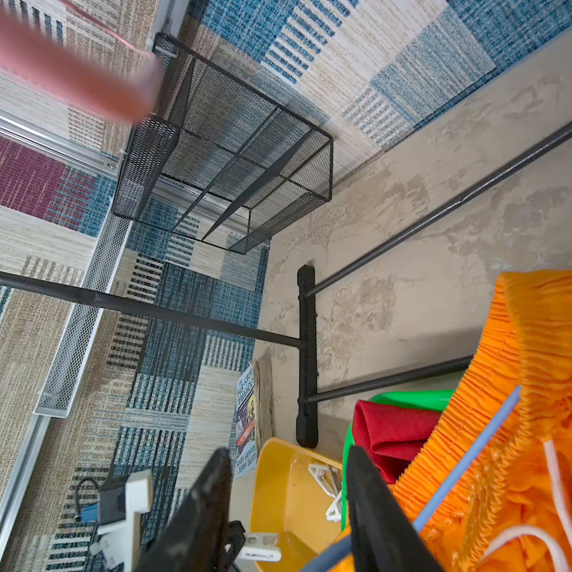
Say the depth of the green tray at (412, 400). Use cm.
Answer:
31.6 centimetres
distance left right from fingers to the green tray, in cm?
Answer:
right 12.0 centimetres
